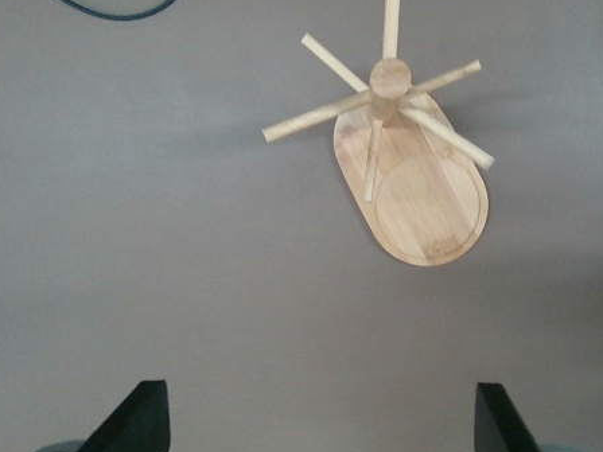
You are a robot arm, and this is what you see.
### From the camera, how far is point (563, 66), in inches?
approximately 21.9 inches

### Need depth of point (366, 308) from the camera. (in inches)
approximately 24.2 inches

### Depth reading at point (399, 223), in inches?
approximately 23.1 inches

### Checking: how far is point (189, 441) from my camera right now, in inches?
approximately 25.9 inches

